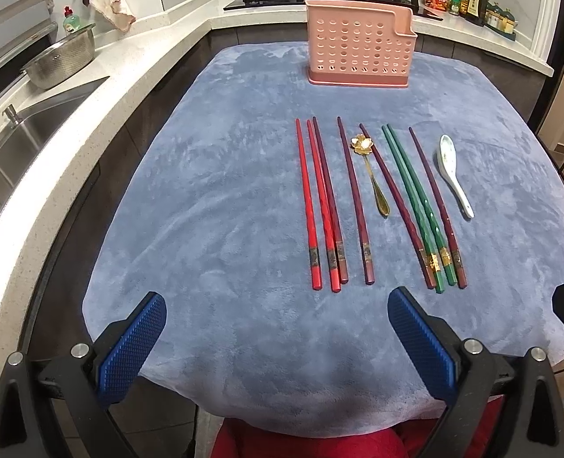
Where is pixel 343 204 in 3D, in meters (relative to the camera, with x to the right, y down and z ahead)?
(0.065, -0.026, 0.279)

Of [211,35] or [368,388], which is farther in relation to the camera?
[211,35]

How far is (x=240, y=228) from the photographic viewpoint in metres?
0.272

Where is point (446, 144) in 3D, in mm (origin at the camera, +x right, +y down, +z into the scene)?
(215, -105, 293)

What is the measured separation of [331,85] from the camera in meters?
0.413

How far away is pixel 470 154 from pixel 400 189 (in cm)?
15.2

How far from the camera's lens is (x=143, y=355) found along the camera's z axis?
0.085 meters

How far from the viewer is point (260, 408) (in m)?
0.191

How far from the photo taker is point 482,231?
0.246m

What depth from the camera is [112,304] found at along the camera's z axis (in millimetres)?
233

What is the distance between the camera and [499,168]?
0.294 m

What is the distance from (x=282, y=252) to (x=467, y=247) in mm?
198

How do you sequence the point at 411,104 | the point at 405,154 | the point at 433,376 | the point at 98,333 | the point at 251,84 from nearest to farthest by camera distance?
the point at 433,376 → the point at 98,333 → the point at 405,154 → the point at 411,104 → the point at 251,84

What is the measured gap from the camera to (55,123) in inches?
13.31

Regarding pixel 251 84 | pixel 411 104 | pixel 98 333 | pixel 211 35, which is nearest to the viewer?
pixel 98 333

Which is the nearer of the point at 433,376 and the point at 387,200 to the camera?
the point at 433,376

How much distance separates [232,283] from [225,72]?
1.402 ft

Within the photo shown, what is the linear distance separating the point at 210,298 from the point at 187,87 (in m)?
0.567

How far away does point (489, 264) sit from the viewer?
0.225m

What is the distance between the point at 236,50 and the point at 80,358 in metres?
0.661

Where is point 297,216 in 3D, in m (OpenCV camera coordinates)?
(0.016, -0.012, 0.275)

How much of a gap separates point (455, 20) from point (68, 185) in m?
1.279
